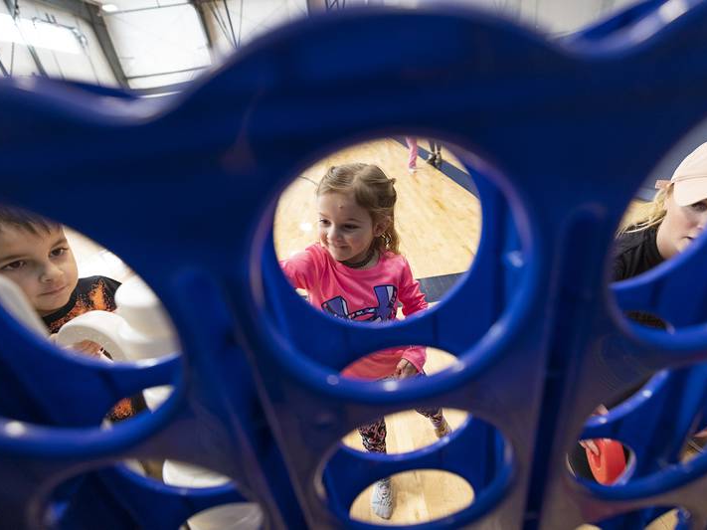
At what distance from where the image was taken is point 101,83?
332 mm

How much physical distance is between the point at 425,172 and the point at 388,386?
3706 mm

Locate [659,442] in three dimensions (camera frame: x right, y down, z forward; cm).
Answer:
(34, 20, 46)

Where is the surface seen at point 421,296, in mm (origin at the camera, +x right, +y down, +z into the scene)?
(131, 62, 820)

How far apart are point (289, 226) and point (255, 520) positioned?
7.65ft

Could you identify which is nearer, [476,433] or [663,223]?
[476,433]

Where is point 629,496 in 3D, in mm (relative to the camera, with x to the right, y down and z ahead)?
(229, 192, 345)

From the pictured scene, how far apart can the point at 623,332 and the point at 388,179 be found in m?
0.62

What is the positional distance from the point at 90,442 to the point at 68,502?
0.16m

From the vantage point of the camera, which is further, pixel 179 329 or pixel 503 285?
pixel 503 285

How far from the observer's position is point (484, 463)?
53 cm

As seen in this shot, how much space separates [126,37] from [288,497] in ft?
24.3

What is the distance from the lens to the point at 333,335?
1.60ft

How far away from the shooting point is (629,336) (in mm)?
238

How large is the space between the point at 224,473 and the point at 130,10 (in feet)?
23.8

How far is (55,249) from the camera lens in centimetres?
71

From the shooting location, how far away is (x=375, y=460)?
490mm

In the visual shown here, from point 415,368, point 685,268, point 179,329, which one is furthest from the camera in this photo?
point 415,368

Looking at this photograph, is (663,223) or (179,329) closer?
(179,329)

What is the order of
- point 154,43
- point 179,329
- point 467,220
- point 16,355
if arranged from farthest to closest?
point 154,43 > point 467,220 > point 16,355 > point 179,329

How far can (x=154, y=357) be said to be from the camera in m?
0.44

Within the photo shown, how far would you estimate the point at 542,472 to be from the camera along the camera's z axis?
1.03ft

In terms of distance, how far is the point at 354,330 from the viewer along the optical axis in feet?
1.59
